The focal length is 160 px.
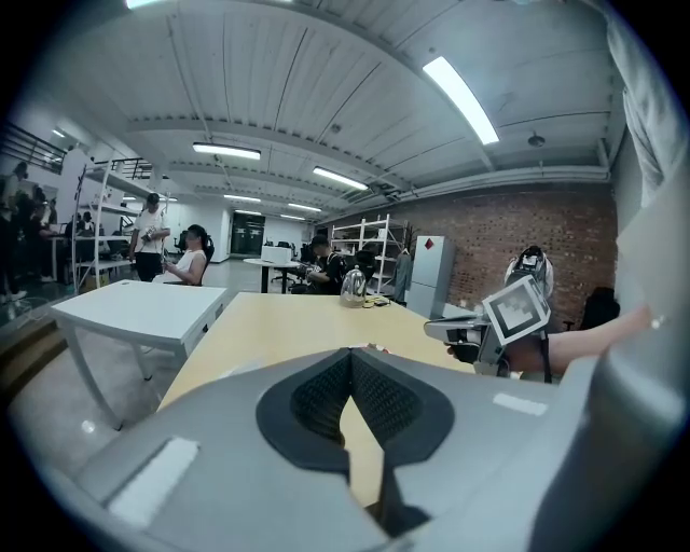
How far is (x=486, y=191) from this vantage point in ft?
7.050

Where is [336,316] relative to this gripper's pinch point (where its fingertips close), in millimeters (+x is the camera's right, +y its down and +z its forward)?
(-54, 161, 640)

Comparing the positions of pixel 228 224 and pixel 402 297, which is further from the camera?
pixel 228 224

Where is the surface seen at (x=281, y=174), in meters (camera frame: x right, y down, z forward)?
(-1.622, -2.434, 3.561)

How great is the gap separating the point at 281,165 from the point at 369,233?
289.0 cm

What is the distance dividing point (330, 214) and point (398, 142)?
3354mm

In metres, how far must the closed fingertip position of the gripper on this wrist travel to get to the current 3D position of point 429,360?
0.487

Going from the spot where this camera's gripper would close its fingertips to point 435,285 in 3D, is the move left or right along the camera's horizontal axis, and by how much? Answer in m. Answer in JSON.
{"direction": "right", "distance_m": 1.418}

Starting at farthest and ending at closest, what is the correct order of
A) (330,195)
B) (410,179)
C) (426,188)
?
1. (330,195)
2. (410,179)
3. (426,188)

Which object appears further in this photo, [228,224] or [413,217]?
[228,224]

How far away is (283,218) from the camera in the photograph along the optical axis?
16.062 ft

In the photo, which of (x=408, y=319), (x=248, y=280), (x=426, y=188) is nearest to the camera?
(x=408, y=319)

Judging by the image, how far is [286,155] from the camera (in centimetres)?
272.0

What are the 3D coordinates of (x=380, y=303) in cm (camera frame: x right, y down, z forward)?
(20.9, 20.3, 99.6)

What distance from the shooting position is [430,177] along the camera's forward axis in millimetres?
2925

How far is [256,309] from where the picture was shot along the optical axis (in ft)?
2.241

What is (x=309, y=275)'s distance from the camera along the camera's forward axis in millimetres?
1884

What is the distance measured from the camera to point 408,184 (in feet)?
10.957

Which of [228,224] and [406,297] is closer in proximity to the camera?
[406,297]

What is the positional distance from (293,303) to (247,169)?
4.175 metres

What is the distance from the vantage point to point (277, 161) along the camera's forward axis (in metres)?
2.932

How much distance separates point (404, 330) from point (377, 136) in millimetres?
2682

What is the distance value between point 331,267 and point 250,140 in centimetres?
268.4

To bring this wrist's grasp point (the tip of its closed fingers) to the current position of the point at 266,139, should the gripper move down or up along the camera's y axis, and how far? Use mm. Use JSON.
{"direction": "up", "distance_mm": 2042}

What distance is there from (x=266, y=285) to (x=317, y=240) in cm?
143.1

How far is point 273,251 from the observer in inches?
100.44

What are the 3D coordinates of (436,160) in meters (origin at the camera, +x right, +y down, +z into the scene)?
(1.565, -1.951, 2.313)
